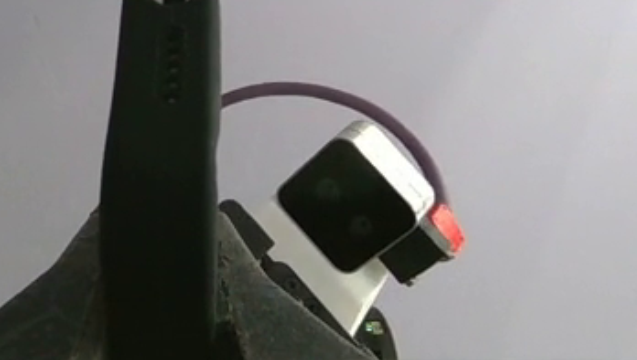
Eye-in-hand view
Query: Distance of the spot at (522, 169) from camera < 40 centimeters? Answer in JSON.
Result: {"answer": false}
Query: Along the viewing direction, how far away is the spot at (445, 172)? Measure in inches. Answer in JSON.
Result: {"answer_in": 32.0}
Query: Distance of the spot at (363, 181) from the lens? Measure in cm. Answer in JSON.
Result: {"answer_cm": 29.0}
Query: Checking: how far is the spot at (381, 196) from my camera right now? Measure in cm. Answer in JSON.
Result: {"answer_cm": 29.1}
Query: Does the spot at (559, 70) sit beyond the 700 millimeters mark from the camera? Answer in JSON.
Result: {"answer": true}
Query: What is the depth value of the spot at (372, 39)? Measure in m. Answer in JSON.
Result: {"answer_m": 0.816}
